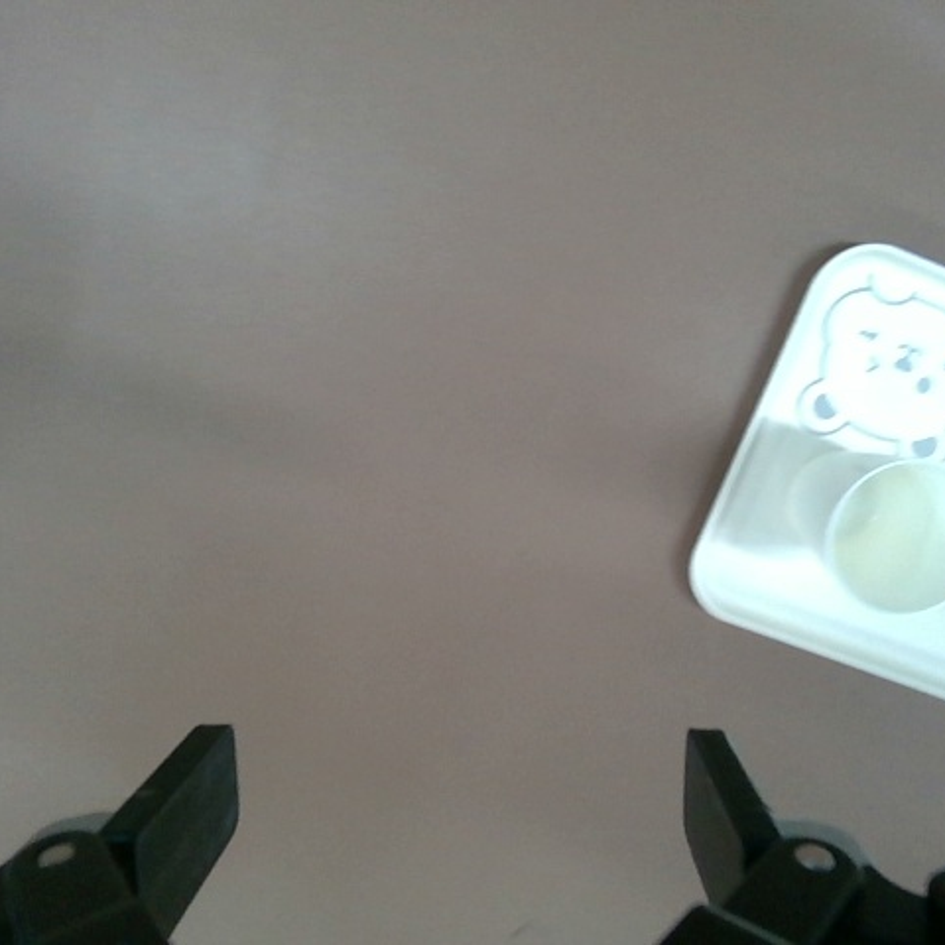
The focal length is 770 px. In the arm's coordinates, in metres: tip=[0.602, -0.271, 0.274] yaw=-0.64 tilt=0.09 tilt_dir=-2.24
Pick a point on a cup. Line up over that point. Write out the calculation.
Cup: at (898, 530)
Where the gripper would land: (491, 505)
Error right in the picture ≈ 0.229 m
Error up in the picture ≈ -0.016 m
Picture right, in the arm's axes = (cos(yaw), sin(yaw)) = (cos(-0.64), sin(-0.64)) = (0.802, -0.597)
Picture up, in the arm's axes = (-sin(yaw), cos(yaw)) = (0.597, 0.802)
Move = error right × picture right + error up × picture up = 0.229 × (0.802, -0.597) + (-0.016) × (0.597, 0.802) = (0.174, -0.150) m
Goal = tip + move = (0.602, -0.271) + (0.174, -0.150) = (0.776, -0.421) m
Distance to move = √(0.174² + (-0.150)²) = 0.230 m
Lined up before moving (within 0.02 m)? 0.230 ≥ 0.02, so no
